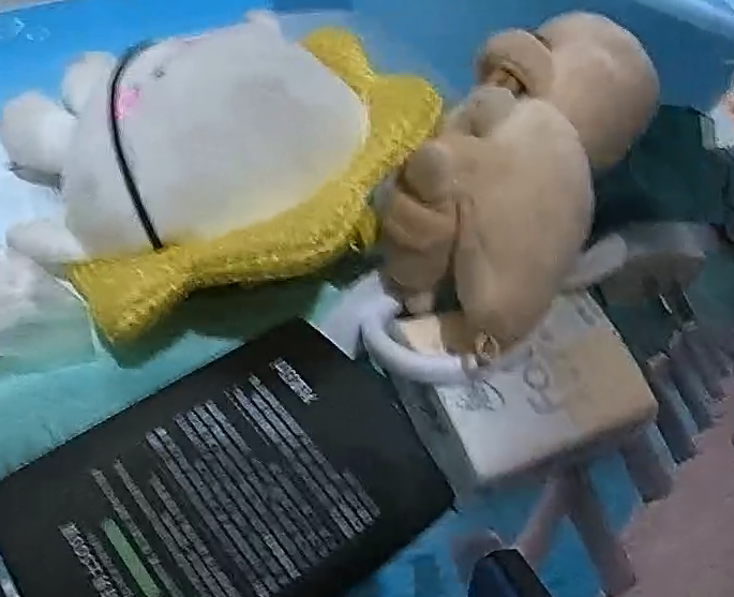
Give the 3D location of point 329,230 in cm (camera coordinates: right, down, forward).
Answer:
(-0.8, -1.4, 13.5)

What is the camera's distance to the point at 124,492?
112 millimetres

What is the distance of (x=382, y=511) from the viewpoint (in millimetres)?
122

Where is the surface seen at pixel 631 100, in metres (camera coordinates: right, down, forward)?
(0.077, -0.057, 0.171)

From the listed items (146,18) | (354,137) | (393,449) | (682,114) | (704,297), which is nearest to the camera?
(393,449)

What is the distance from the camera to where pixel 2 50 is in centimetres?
24.6

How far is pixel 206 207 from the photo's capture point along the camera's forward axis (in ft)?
0.456

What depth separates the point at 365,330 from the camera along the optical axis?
16.0cm

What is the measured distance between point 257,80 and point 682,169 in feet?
0.434

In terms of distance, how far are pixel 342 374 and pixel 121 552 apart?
0.059 meters

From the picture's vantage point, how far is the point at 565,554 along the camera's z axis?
0.150 metres

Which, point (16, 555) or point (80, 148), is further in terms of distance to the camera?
point (80, 148)

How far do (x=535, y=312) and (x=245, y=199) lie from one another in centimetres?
6.8

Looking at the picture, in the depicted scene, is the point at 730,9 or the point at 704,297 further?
the point at 730,9

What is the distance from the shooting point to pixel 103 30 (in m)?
0.267

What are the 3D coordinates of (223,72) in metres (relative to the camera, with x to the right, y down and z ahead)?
(-0.032, -0.054, 0.146)

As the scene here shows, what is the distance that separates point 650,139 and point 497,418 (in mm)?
112

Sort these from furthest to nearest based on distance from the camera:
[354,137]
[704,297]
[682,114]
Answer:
[704,297] > [682,114] > [354,137]

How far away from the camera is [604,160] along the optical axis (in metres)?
0.169

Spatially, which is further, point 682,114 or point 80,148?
point 682,114

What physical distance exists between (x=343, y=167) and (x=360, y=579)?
0.088m

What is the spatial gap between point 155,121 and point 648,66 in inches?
5.50

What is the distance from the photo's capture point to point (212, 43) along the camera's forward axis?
14.8 cm
